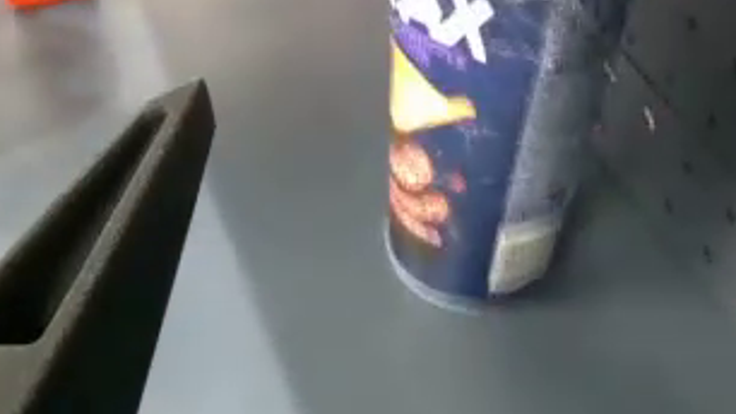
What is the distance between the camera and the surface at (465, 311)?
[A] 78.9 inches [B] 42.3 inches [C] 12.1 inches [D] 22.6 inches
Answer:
C
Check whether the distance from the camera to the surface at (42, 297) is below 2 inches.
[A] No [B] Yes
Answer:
A
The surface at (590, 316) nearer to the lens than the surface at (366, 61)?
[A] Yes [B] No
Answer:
A
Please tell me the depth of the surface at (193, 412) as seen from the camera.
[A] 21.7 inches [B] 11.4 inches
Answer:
B
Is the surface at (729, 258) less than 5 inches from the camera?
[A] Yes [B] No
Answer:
B
